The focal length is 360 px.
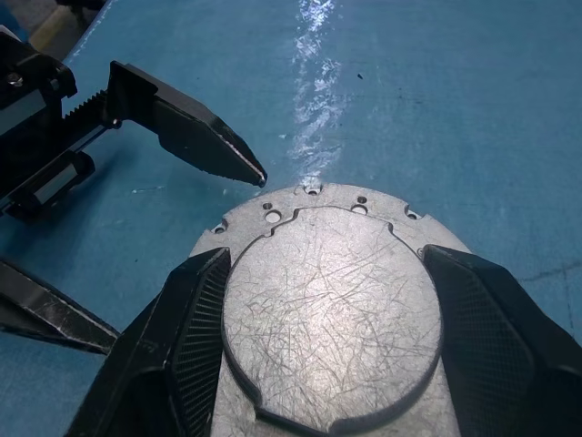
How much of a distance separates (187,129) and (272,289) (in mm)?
84

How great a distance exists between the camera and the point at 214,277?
0.085 meters

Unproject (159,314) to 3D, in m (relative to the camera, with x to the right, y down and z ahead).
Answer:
(-0.025, 0.018, 0.069)

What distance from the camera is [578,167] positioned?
180 mm

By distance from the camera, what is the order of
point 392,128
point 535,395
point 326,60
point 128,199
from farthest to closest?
point 326,60 > point 392,128 > point 128,199 > point 535,395

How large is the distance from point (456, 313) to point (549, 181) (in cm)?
13.5

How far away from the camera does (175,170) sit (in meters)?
0.174

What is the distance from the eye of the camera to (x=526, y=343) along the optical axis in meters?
0.061

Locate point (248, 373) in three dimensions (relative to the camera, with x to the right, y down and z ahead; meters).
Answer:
(-0.008, 0.033, 0.075)

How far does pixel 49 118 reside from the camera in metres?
0.129

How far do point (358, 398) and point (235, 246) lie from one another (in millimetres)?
51

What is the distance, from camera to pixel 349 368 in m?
0.076

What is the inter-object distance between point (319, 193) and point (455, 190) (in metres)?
0.089

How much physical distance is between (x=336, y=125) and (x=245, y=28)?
10.9 centimetres

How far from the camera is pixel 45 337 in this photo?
3.60 inches

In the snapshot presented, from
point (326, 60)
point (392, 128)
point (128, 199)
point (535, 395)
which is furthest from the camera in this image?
point (326, 60)

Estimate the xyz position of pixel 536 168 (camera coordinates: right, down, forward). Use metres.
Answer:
(0.126, -0.026, 0.179)

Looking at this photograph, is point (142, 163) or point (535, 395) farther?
point (142, 163)

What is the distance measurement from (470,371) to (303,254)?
46 mm

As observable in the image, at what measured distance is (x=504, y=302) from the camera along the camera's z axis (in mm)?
69

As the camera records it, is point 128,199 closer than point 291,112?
Yes

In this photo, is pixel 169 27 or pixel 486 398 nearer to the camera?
pixel 486 398

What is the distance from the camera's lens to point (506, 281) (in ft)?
0.245
